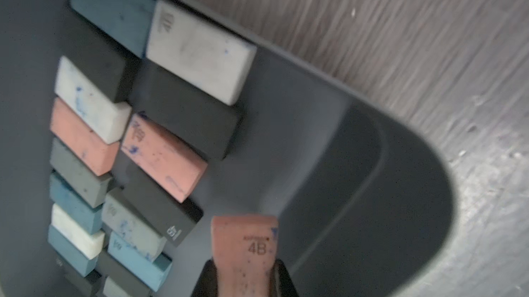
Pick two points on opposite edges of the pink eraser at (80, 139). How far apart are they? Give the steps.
Actual size ≈ 4.5 cm
Edge pixels: (51, 117), (113, 163)
Apparent size = √((113 − 51)² + (163 − 117)²) = 77 px
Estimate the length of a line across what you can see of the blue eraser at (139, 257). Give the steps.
Actual size ≈ 4.7 cm
Edge pixels: (111, 234), (166, 278)
Apparent size = √((166 − 111)² + (278 − 234)²) = 70 px
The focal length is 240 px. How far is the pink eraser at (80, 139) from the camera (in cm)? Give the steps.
Distance from the camera = focal length × actual size / apparent size = 240 × 4.5 / 77 = 14.0 cm
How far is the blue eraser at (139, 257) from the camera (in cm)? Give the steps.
Distance from the camera = focal length × actual size / apparent size = 240 × 4.7 / 70 = 16.1 cm
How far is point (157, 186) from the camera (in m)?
0.134
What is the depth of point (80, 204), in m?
0.166
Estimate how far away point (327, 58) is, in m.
0.093
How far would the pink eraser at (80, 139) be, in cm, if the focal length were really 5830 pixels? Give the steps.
Distance from the camera = focal length × actual size / apparent size = 5830 × 4.5 / 77 = 340.7 cm
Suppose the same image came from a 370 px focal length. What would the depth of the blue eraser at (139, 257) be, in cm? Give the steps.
Distance from the camera = focal length × actual size / apparent size = 370 × 4.7 / 70 = 24.8 cm
